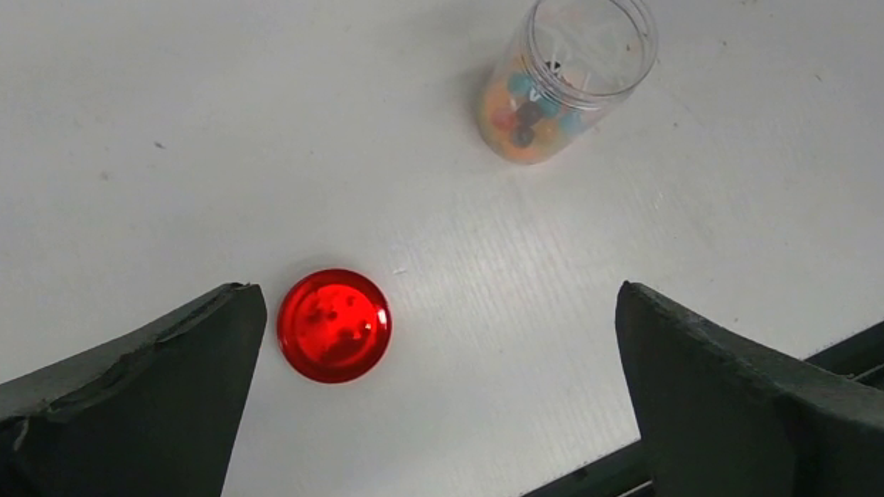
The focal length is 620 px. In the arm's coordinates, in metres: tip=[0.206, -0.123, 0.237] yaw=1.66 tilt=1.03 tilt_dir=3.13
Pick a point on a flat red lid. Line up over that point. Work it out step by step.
Flat red lid: at (334, 327)
Where the gripper would land: (380, 306)
Offset right in the image ~ -0.027 m
Offset up in the image ~ -0.012 m
Image right, in the arm's axes = (cos(yaw), sin(yaw)) = (cos(1.66), sin(1.66)) = (-0.089, 0.996)
Image up, in the arm's axes = (-sin(yaw), cos(yaw)) = (-0.996, -0.089)
Move = offset right * image right + offset up * image up = -0.027 * (-0.089, 0.996) + (-0.012) * (-0.996, -0.089) = (0.014, -0.026) m
Goal = tip + move = (0.206, -0.123) + (0.014, -0.026) = (0.220, -0.149) m
Length of the move = sqrt(0.014**2 + (-0.026)**2) = 0.030 m
Lined up before the move (within 0.02 m)? 0.030 >= 0.02, so no
